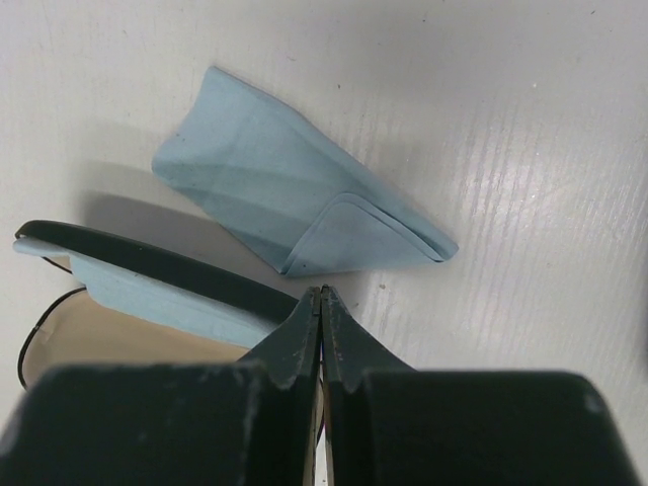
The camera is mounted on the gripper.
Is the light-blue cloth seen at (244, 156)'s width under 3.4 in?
yep
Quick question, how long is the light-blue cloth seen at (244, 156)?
11.8 cm
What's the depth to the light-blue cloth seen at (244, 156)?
18.5 cm
